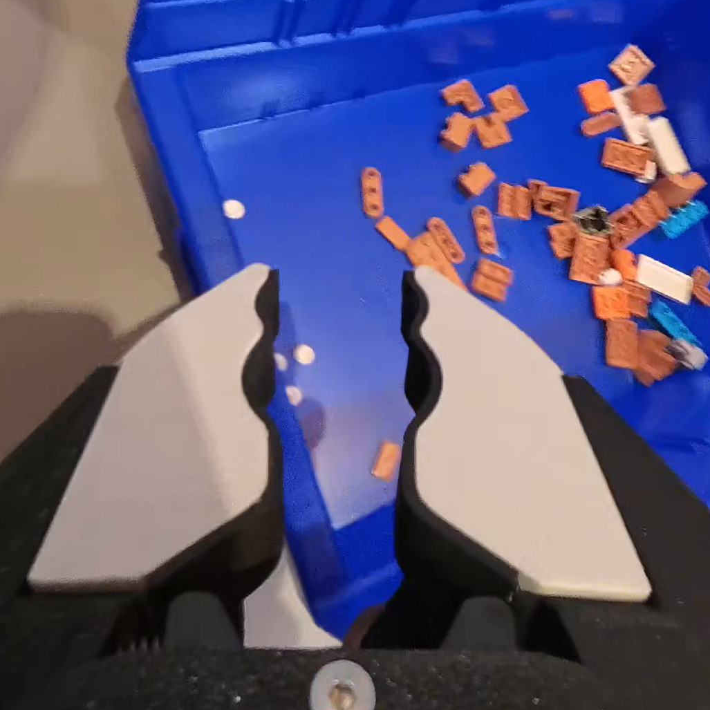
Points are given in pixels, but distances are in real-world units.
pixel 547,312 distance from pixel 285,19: 18.4 centimetres
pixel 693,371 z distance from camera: 29.2 centimetres
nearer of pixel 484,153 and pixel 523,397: Pixel 523,397
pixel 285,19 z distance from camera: 18.4 centimetres
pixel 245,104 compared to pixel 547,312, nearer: Pixel 245,104
